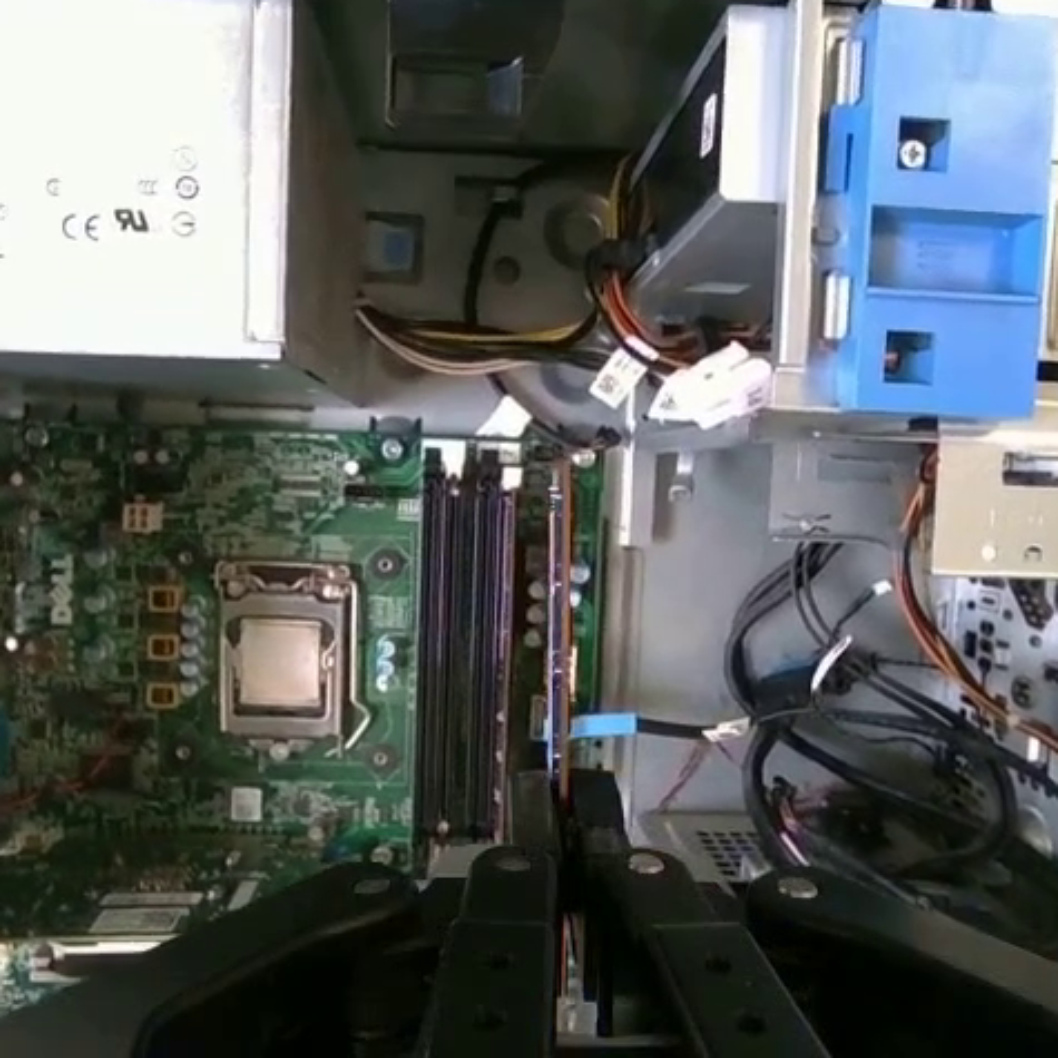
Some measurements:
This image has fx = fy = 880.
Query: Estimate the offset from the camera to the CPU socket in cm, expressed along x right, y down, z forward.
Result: (-7.5, 3.2, 33.1)
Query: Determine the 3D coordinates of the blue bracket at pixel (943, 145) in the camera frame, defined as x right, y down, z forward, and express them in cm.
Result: (9.3, -8.0, 18.0)
